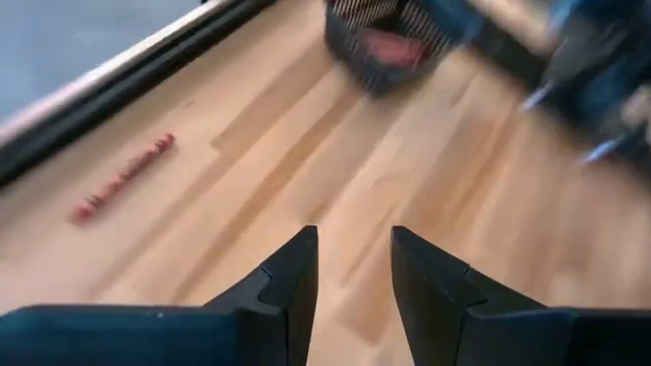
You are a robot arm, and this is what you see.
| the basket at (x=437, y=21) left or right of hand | Right |
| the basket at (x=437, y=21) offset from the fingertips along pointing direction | 34 centimetres |
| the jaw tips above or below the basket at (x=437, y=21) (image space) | Below |
